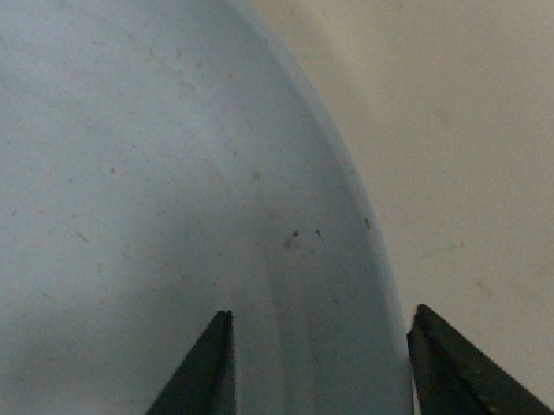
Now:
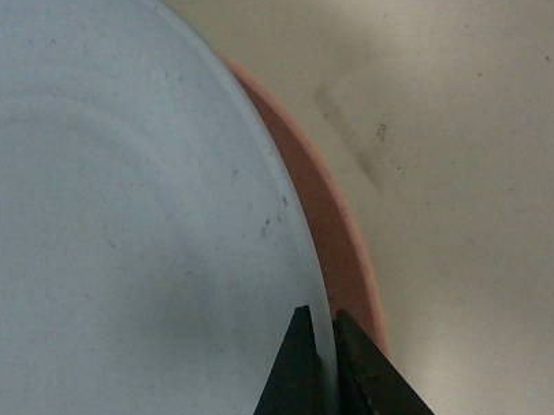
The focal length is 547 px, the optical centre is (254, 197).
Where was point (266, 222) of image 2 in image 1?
moved
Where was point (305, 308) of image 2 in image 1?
on the gripper
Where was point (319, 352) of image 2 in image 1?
on the gripper
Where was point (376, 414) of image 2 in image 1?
on the gripper
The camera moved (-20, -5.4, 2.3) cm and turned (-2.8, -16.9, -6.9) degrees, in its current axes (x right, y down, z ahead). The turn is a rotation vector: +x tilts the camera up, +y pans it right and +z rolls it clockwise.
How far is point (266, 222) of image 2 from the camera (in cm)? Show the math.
In image 1: it moved, so can't triangulate
Estimated depth ≈ 11.6 cm
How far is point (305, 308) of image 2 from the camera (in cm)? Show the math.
In image 1: it moves with the camera, so can't triangulate
Estimated depth ≈ 9.4 cm
